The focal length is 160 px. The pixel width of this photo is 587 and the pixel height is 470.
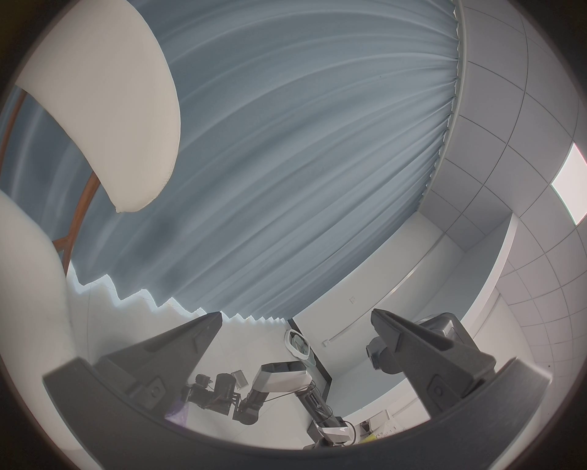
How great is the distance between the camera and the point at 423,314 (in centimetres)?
158.1

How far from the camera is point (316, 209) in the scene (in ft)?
2.703

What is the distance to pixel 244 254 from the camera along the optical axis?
772mm

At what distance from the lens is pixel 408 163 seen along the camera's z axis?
1.029m

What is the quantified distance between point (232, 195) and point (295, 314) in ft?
6.606

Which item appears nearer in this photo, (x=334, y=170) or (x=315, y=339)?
(x=334, y=170)

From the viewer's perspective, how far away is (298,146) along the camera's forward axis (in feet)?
1.593

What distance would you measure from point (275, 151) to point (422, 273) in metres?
2.449

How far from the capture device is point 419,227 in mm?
2088

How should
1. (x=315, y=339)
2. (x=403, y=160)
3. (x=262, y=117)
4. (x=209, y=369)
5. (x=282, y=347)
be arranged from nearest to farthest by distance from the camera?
(x=262, y=117)
(x=209, y=369)
(x=403, y=160)
(x=282, y=347)
(x=315, y=339)

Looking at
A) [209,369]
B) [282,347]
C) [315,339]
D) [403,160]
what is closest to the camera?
[209,369]

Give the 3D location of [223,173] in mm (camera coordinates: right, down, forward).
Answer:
(-227, -202, 471)

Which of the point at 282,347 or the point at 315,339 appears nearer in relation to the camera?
the point at 282,347

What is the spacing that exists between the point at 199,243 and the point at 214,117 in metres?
0.471

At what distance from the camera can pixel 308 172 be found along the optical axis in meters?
0.646

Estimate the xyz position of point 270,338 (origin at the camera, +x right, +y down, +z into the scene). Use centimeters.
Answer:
(-23.8, 106.5, 144.2)

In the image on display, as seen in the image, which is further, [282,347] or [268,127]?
[282,347]

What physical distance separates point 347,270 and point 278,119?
6.214 ft

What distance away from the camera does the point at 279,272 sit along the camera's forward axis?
1.054 metres

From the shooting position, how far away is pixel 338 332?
6.202 ft

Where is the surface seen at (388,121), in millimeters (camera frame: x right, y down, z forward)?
(511, -610, 657)

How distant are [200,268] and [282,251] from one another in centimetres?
45.0

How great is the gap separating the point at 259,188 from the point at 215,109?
1.044ft
